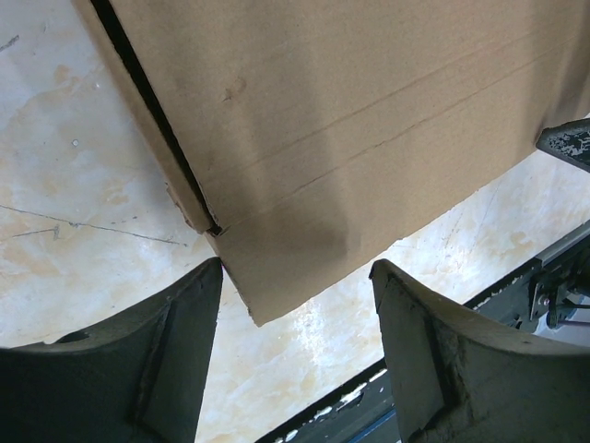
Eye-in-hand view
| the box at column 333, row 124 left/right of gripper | right |
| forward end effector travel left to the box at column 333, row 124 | 2.8 cm |
